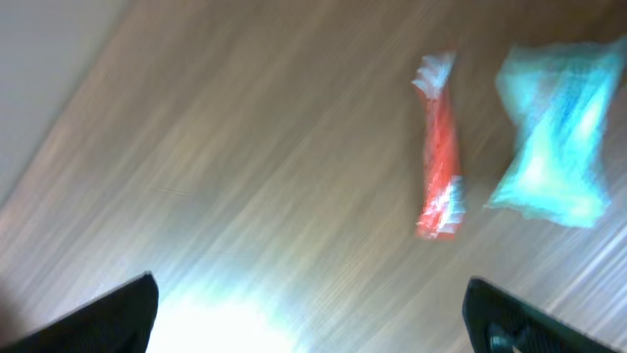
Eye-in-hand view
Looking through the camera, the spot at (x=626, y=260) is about 253 millimetres away.
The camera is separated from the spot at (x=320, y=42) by 312 millimetres.
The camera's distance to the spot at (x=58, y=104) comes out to 369 millimetres.
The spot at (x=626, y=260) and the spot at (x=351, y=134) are 245 millimetres apart.
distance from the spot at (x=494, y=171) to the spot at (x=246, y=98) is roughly 243 millimetres
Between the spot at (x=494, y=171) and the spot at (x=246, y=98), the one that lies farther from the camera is the spot at (x=246, y=98).
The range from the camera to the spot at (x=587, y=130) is 239 millimetres.
